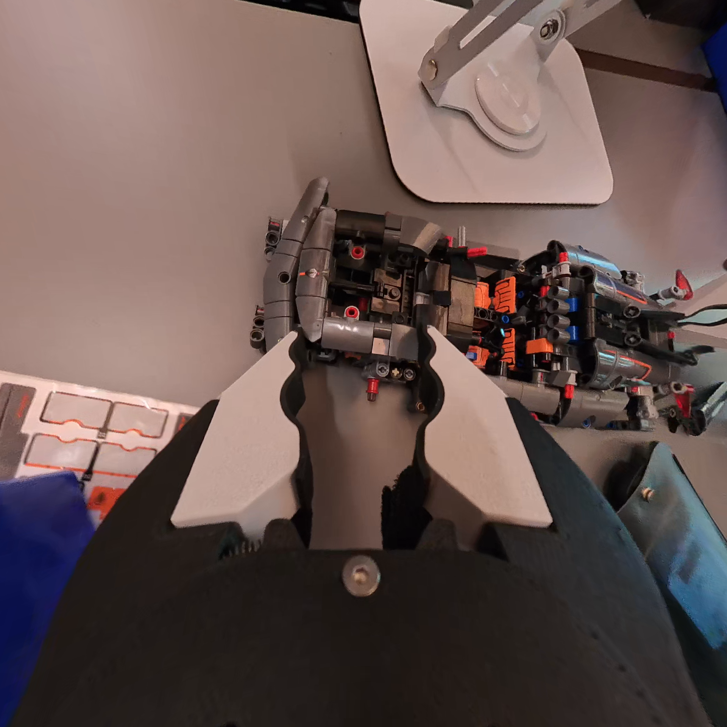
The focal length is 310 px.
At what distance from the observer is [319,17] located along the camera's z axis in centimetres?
21.0

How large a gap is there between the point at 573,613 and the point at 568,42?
448mm

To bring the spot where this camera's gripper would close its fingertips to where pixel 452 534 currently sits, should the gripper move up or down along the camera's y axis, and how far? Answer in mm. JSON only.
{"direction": "down", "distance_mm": 48}

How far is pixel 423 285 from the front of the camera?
15.8 centimetres

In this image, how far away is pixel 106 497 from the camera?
0.454 feet

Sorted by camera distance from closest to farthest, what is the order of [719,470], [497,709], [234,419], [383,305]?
1. [497,709]
2. [234,419]
3. [383,305]
4. [719,470]

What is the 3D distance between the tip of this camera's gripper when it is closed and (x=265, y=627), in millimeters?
121

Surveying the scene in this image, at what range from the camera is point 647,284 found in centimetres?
28.3

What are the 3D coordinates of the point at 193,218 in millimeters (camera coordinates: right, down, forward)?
(-93, -79, 167)

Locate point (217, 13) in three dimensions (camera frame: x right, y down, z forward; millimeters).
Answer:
(-89, -214, 187)

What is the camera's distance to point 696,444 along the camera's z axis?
0.274 metres

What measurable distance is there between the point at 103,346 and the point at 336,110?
202 millimetres

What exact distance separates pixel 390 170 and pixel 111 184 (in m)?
0.163

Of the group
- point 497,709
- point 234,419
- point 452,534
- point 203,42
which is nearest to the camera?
point 497,709

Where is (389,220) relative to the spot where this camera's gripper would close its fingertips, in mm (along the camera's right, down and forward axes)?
(13, -57, 3)

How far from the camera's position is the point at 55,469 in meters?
0.134

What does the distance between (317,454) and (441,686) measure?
5.39 inches

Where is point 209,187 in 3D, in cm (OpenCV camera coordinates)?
(-8.7, -9.9, 17.2)

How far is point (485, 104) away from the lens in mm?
232

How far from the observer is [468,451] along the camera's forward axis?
0.075m

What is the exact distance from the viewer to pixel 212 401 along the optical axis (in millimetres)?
91

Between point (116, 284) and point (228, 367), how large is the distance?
0.066 metres

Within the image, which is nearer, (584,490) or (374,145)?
(584,490)

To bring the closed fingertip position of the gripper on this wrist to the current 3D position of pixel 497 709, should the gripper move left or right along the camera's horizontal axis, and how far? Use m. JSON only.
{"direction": "right", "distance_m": 0.016}

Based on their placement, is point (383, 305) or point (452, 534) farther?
point (383, 305)

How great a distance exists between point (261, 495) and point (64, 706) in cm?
3.4

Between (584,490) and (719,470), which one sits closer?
(584,490)
